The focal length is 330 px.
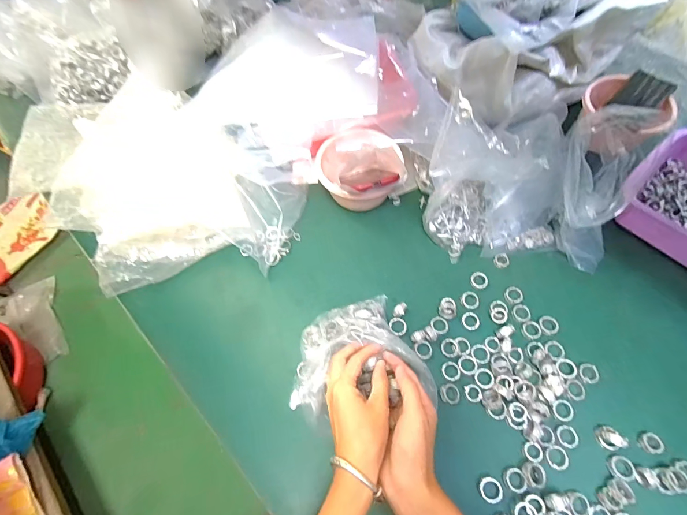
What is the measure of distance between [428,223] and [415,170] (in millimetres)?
137

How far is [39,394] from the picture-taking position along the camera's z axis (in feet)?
3.83

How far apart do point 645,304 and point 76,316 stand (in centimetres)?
171.8

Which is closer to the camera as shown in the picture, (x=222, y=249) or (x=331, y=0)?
(x=222, y=249)

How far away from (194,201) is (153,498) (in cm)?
98.6

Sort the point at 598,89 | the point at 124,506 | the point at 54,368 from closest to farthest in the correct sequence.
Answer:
the point at 598,89
the point at 124,506
the point at 54,368

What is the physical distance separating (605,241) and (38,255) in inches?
77.52

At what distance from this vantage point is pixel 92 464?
3.604 ft

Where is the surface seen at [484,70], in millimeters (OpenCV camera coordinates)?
(266, -353, 630)

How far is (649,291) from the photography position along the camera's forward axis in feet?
1.74

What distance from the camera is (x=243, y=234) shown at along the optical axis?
1.954 ft

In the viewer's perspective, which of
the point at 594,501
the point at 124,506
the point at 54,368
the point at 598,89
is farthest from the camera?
the point at 54,368

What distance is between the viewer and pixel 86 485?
3.558ft

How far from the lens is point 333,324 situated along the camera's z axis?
18.67 inches

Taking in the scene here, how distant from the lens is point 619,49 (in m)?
0.73

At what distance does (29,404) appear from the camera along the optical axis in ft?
3.74

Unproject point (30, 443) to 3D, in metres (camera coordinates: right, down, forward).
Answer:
(-0.850, 0.506, 0.906)

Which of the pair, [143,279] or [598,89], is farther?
[598,89]

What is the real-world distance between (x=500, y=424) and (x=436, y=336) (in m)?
0.14

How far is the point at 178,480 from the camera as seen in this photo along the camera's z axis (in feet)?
3.49

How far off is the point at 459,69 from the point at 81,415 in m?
1.52

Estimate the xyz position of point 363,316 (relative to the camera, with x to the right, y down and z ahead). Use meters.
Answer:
(0.030, 0.087, 0.490)

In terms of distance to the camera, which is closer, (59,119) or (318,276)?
(318,276)
